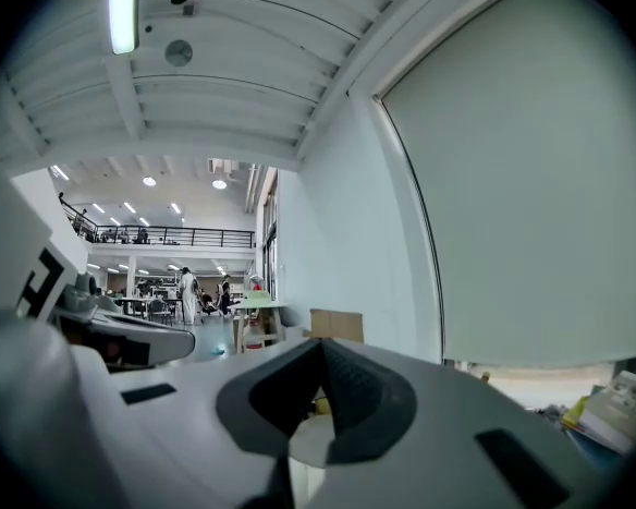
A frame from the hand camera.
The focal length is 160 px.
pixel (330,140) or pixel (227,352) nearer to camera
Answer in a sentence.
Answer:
It's pixel (330,140).
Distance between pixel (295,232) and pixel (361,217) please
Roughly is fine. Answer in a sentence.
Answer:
I get 4 feet.
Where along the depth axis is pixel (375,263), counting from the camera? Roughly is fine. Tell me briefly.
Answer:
Close to 3 feet.
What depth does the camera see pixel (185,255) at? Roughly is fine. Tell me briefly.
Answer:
Looks like 18 feet.
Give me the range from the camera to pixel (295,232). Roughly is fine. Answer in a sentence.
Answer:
I'd estimate 7 feet.
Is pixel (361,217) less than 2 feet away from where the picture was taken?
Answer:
Nope.
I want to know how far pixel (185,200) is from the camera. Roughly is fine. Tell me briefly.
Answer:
About 17 feet.
